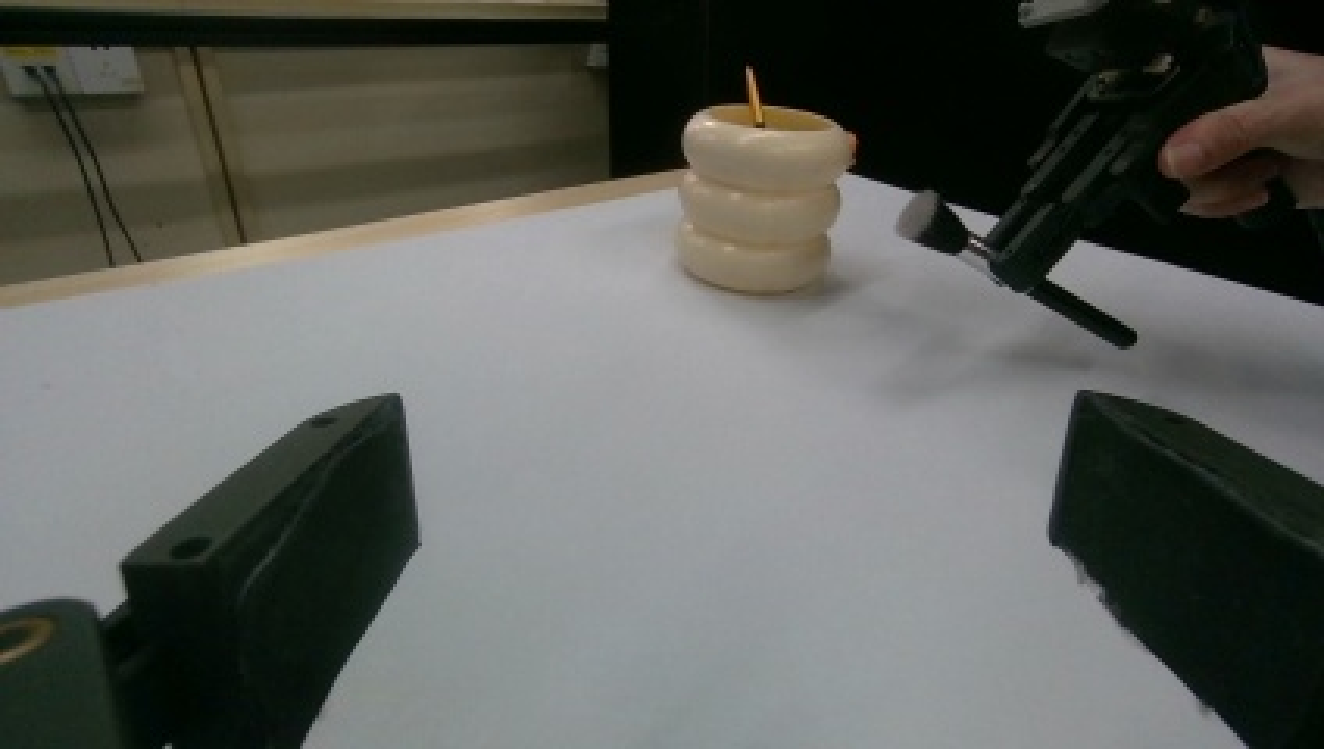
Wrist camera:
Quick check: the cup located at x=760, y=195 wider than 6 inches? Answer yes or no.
No

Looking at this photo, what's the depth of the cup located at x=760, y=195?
~39.2 centimetres

